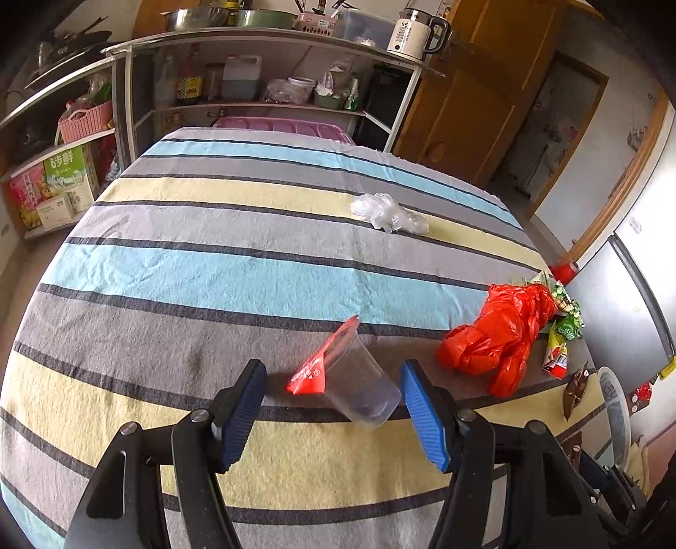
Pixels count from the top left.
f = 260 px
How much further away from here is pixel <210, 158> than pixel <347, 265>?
5 cm
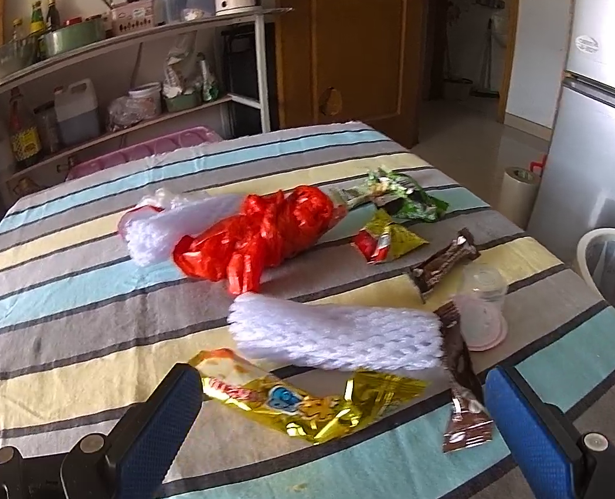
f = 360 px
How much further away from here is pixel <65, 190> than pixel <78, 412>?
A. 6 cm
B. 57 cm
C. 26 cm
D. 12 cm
C
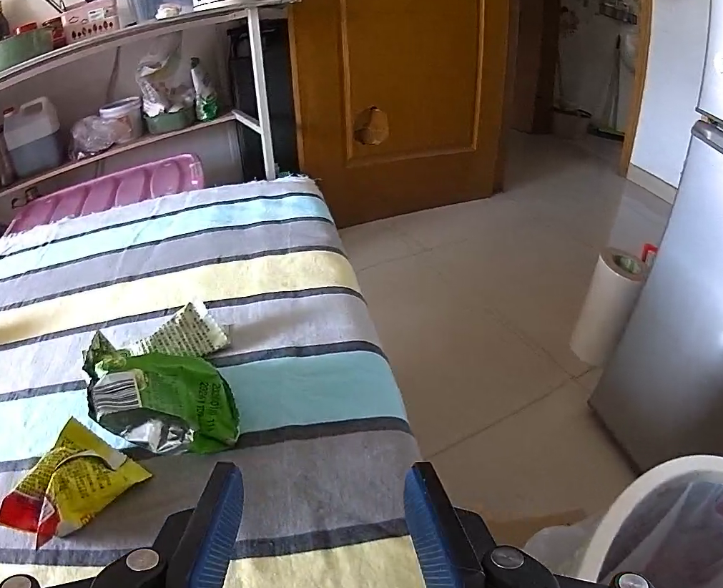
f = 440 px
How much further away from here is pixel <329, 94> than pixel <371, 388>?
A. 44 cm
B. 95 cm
B
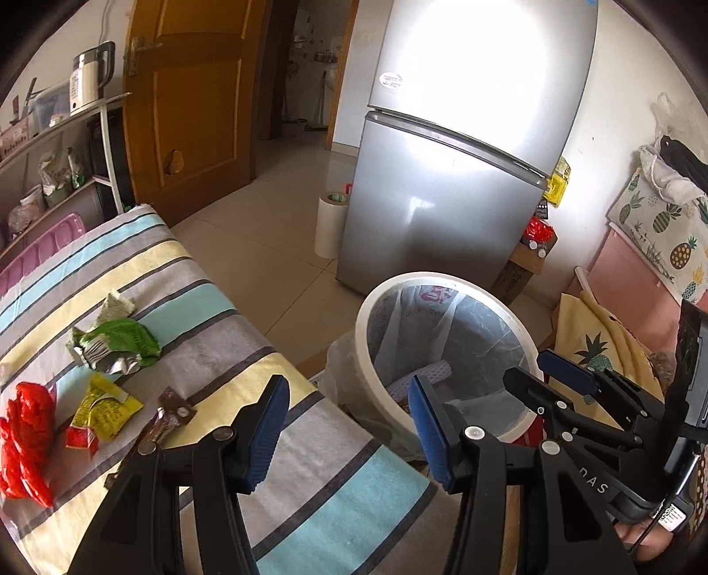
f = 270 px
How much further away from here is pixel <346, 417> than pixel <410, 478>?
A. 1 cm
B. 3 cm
B
